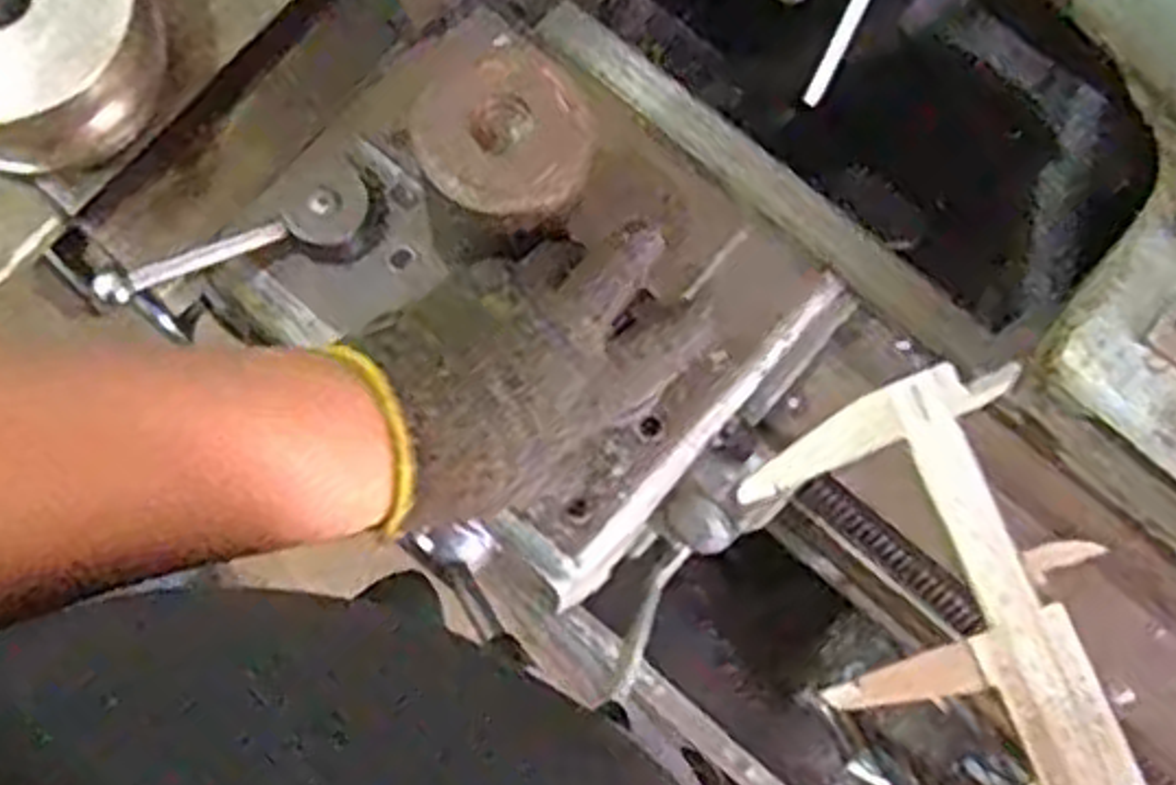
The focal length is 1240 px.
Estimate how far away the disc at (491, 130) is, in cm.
52.6
